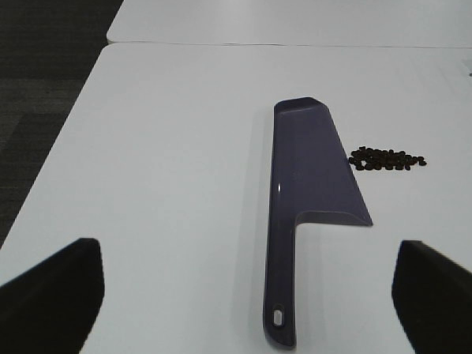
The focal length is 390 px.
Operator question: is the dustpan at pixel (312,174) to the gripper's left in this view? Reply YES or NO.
NO
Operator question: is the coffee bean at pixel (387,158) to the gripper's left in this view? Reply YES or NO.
NO
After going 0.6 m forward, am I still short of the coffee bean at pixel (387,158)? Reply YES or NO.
NO
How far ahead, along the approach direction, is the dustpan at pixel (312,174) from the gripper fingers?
0.34 m ahead.
